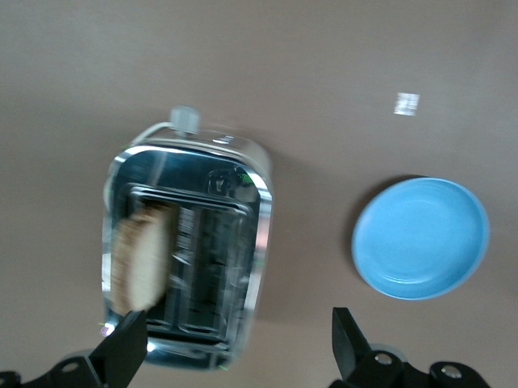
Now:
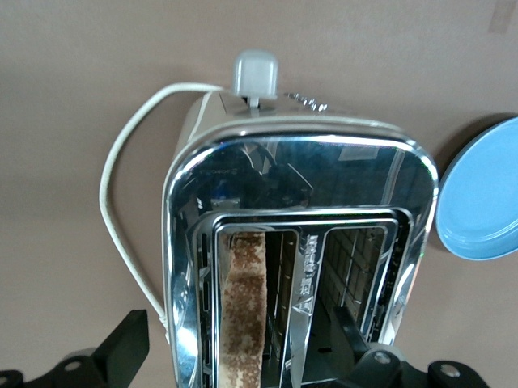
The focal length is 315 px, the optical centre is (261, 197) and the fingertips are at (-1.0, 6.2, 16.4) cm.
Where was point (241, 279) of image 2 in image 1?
[136, 220]
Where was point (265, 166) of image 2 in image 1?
[161, 163]
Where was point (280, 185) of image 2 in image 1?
[168, 174]
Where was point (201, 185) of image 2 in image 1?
[127, 167]
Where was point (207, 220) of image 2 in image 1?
[127, 187]
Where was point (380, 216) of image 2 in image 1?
[228, 205]
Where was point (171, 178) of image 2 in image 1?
[114, 162]
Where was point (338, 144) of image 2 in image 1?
[201, 157]
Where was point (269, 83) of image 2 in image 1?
[190, 124]
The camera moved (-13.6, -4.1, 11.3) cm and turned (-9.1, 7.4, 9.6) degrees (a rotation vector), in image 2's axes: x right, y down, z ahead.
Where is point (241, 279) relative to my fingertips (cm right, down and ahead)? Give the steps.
Same point in image 1: (136, 220)
Lens distortion: small
With the camera's turn undone = (136, 220) rotated by (9.1, -7.4, -9.6) degrees = (89, 195)
Shift in x = 89 − 241 = -152 px
Pixels from centre = 89 − 261 = -172 px
Depth = (focal length × move right − pixels from centre × move ahead) ÷ shift = (315 × (-13.6) − (-172) × 11.3) ÷ (-152) = (-4284 − (-1943.6)) ÷ (-152) = -2340.4 ÷ (-152) = 15.4 cm
Right of the camera = (x − centre x) × depth ÷ focal length = (241 − 261) × 15.4 ÷ 315 = -1.0 cm
Down from the camera = (y − centre y) × depth ÷ focal length = (279 − 197) × 15.4 ÷ 315 = 4.0 cm
Offset = (right, down, depth) − fingertips = (-1.0, 4.0, 15.4) − (-1.0, 6.2, 16.4) = (0.0, -2.2, -1.0) cm
If I closed now, would that point be between the fingertips? no
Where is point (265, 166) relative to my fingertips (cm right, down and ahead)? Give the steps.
Same point in image 1: (161, 163)
Lens distortion: small
With the camera's turn undone = (161, 163) rotated by (9.1, -7.4, -9.6) degrees = (102, 130)
Shift in x = 102 − 265 = -163 px
Pixels from centre = 102 − 261 = -159 px
Depth = (focal length × move right − pixels from centre × move ahead) ÷ shift = (315 × (-13.6) − (-159) × 11.3) ÷ (-163) = (-4284 − (-1796.7)) ÷ (-163) = -2487.3 ÷ (-163) = 15.3 cm
Right of the camera = (x − centre x) × depth ÷ focal length = (265 − 261) × 15.3 ÷ 315 = 0.2 cm
Down from the camera = (y − centre y) × depth ÷ focal length = (166 − 197) × 15.3 ÷ 315 = -1.5 cm
Offset = (right, down, depth) − fingertips = (0.2, -1.5, 15.3) − (-1.0, 6.2, 16.4) = (1.2, -7.7, -1.1) cm
If I closed now, would that point be between the fingertips? no
